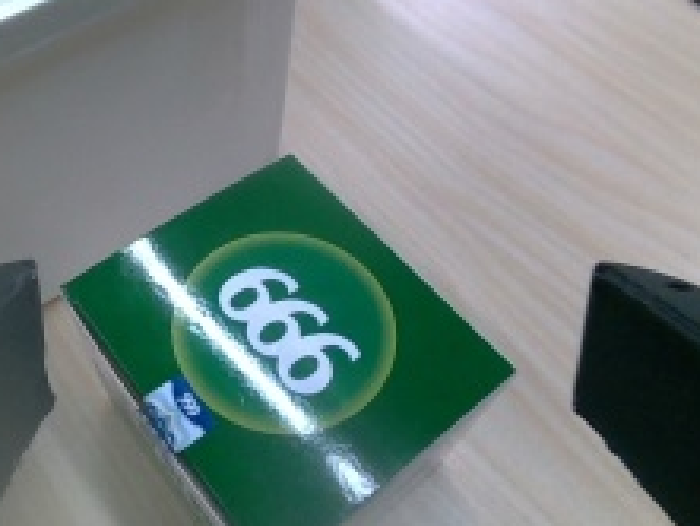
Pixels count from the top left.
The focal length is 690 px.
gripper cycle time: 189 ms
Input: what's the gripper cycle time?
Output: 189 ms
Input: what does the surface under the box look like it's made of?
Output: light wood or wood laminate
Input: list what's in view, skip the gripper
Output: printed box, pale upright panel, tabletop
Input: The green box at (286, 378) vs the wooden table at (559, 172), which is nearer the lens?
Output: The green box
Input: If I'm looking through this camera, how far away is pixel (612, 156)?
Output: Approximately 0.320 meters
Input: Would you say pixel (464, 277) lies more than 0.17 meters from where the camera is? Yes or no?
Output: Yes
Input: Compute the depth of pixel (546, 524) in camera coordinates.
Output: Approximately 0.232 meters
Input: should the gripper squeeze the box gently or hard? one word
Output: gently
